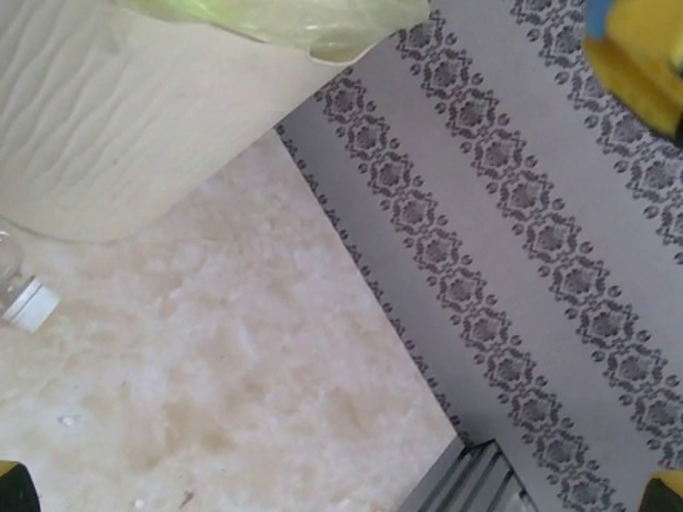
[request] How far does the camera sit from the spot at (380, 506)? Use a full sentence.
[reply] The camera is separated from the spot at (380, 506) by 0.569 meters.
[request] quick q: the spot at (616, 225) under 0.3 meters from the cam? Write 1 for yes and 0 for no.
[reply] 0
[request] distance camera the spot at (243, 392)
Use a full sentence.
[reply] The camera's distance to the spot at (243, 392) comes out to 0.516 meters.
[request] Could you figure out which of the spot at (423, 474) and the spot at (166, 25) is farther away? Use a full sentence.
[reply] In terms of distance to the camera, between the spot at (423, 474) and the spot at (166, 25) the larger belongs to the spot at (423, 474).
